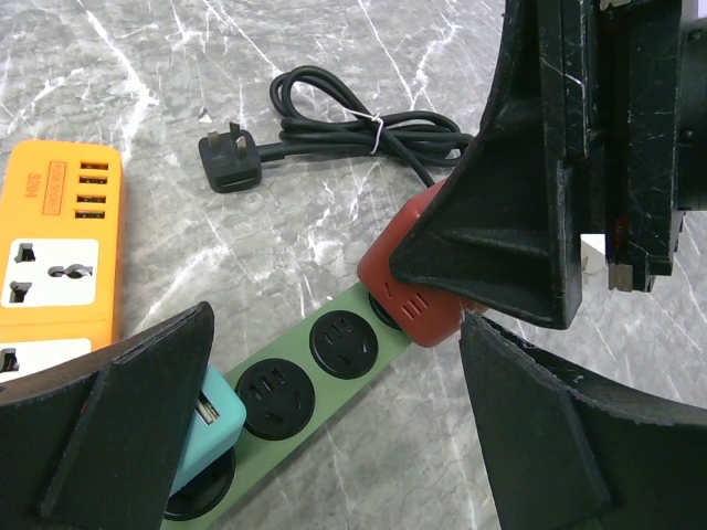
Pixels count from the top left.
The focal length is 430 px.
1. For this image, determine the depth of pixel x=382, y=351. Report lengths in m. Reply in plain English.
Seen from the camera, pixel x=382, y=351 lies at a depth of 0.228 m.
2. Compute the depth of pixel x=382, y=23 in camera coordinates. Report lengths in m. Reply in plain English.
The depth at pixel x=382, y=23 is 0.464 m.
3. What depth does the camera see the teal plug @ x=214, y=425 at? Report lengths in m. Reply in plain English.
The camera sees the teal plug @ x=214, y=425 at a depth of 0.139 m.
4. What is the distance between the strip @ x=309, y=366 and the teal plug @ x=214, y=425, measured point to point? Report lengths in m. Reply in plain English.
Measured in 3D, the distance from the strip @ x=309, y=366 to the teal plug @ x=214, y=425 is 0.078 m.
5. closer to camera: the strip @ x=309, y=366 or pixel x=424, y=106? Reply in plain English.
Of the strip @ x=309, y=366 and pixel x=424, y=106, the lower depth value goes to the strip @ x=309, y=366.
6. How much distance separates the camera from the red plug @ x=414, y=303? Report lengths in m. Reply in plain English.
In this image, the depth of the red plug @ x=414, y=303 is roughly 0.200 m.
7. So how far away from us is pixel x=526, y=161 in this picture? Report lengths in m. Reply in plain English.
Pixel x=526, y=161 has a depth from the camera of 0.133 m.
